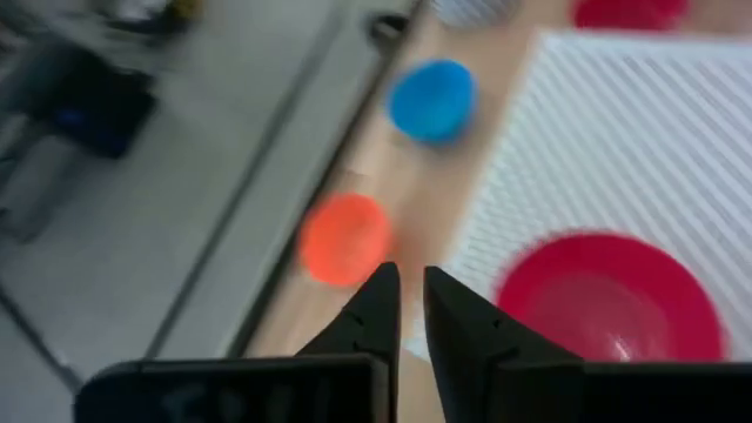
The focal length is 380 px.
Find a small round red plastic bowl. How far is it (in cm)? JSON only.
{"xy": [596, 289], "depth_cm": 24.8}
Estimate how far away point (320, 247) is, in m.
0.498
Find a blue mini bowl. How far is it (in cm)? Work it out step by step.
Position in the image: (431, 100)
Edge pixels: (410, 136), (459, 63)
Apparent span = sqrt((459 - 410)^2 + (136 - 63)^2) = 88 px
Actual span: about 11.7 cm
Depth = focal length * actual span / apparent span = 380 * 11.7 / 88 = 50.5 cm
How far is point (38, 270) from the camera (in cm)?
222.5
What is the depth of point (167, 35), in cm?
269.6
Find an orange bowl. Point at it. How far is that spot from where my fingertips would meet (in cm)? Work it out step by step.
Where the fingertips would meet: at (414, 281), depth: about 11.0 cm
Orange bowl: at (346, 234), depth: about 51.2 cm
Forward = object depth - fingertip depth = 51.2 - 11.0 = 40.2 cm
Right of the fingertips: about -5.5 cm
Down from the fingertips: about 0.7 cm
Total distance = sqrt(forward^2 + right^2 + down^2) = sqrt(40.2^2 + (-5.5)^2 + 0.7^2) = 40.6 cm
